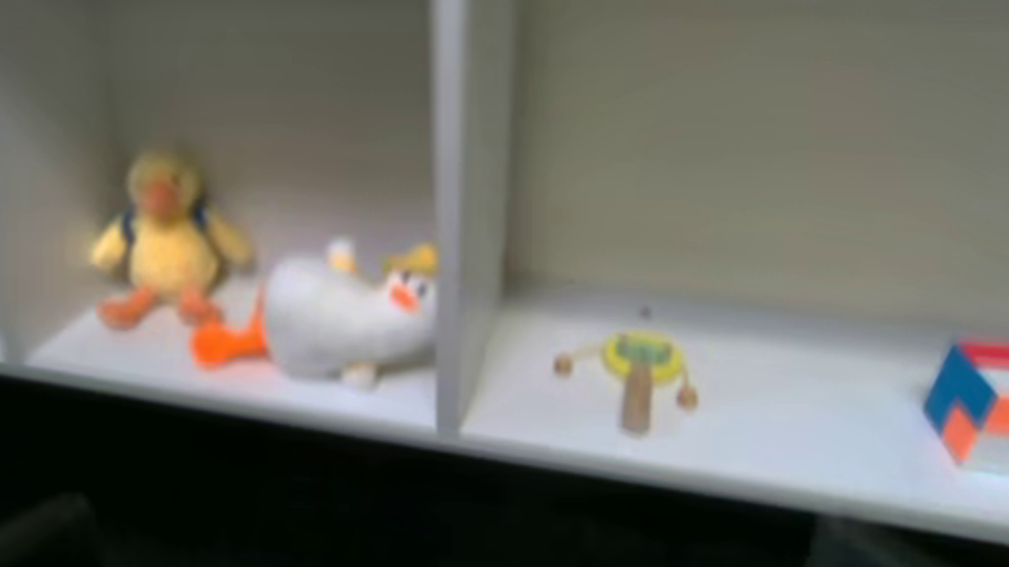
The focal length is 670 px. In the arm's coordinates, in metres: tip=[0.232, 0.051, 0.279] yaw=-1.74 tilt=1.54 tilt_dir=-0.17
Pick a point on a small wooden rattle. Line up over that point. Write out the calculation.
Small wooden rattle: pixel (642, 370)
Going straight down, the gripper lands: below the image
Error right in the image: about 0.129 m
Error up in the image: about 0.280 m
Image right, in the arm's axes = (cos(yaw), sin(yaw)) = (cos(-1.74), sin(-1.74)) = (-0.168, -0.986)
Image up, in the arm's axes = (-sin(yaw), cos(yaw)) = (0.986, -0.168)
Move = error right * image right + error up * image up = 0.129 * (-0.168, -0.986) + 0.280 * (0.986, -0.168) = (0.254, -0.174) m
New position = tip + move = (0.232, 0.051) + (0.254, -0.174) = (0.486, -0.123) m
Length of the move = sqrt(0.254^2 + (-0.174)^2) = 0.308 m
Lined up to begin with (within 0.02 m)? 0.308 >= 0.02, so no
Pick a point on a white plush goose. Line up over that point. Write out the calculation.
White plush goose: pixel (342, 316)
Going straight down, the gripper lands: below the image
Error right in the image: about -0.059 m
Error up in the image: about 0.278 m
Image right, in the arm's axes = (cos(yaw), sin(yaw)) = (cos(-1.74), sin(-1.74)) = (-0.168, -0.986)
Image up, in the arm's axes = (-sin(yaw), cos(yaw)) = (0.986, -0.168)
Move = error right * image right + error up * image up = -0.059 * (-0.168, -0.986) + 0.278 * (0.986, -0.168) = (0.284, 0.011) m
New position = tip + move = (0.232, 0.051) + (0.284, 0.011) = (0.516, 0.062) m
Length of the move = sqrt(0.284^2 + 0.011^2) = 0.284 m
Lined up to begin with (within 0.02 m)? 0.284 >= 0.02, so no
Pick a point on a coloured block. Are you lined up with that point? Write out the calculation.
Coloured block: pixel (999, 405)
Going straight down, the gripper lands: below the image
Error right in the image: about 0.282 m
Error up in the image: about 0.199 m
Image right, in the arm's axes = (cos(yaw), sin(yaw)) = (cos(-1.74), sin(-1.74)) = (-0.168, -0.986)
Image up, in the arm's axes = (-sin(yaw), cos(yaw)) = (0.986, -0.168)
Move = error right * image right + error up * image up = 0.282 * (-0.168, -0.986) + 0.199 * (0.986, -0.168) = (0.149, -0.311) m
New position = tip + move = (0.232, 0.051) + (0.149, -0.311) = (0.381, -0.260) m
Length of the move = sqrt(0.149^2 + (-0.311)^2) = 0.345 m
Lined up (within 0.02 m)? 0.345 >= 0.02, so no
